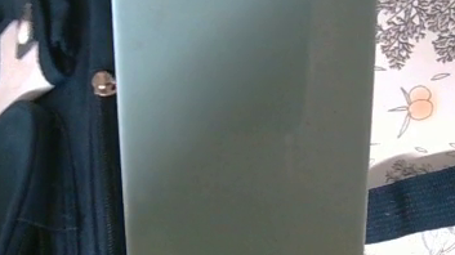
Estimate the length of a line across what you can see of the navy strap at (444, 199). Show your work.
True size: about 2.4 cm
Edge pixels: (437, 172), (451, 226)
Size in the image = sqrt((451 - 437)^2 + (226 - 172)^2) = 56 px
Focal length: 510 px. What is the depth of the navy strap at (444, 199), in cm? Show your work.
Distance from the camera = focal length * true size / size in the image = 510 * 2.4 / 56 = 21.9 cm
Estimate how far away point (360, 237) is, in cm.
6.7
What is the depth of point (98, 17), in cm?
26.4
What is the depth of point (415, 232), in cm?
22.6
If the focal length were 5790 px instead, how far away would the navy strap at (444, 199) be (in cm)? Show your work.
Distance from the camera = focal length * true size / size in the image = 5790 * 2.4 / 56 = 248.1 cm
